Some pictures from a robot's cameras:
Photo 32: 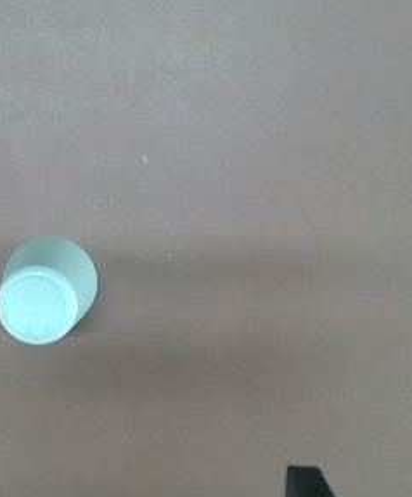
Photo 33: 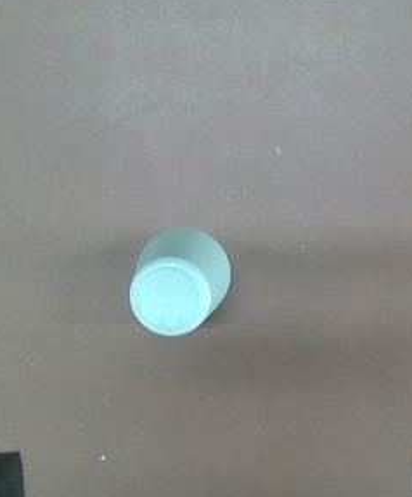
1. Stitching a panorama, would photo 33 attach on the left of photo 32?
yes
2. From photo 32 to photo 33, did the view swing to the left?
yes
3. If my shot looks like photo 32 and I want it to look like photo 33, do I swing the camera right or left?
left
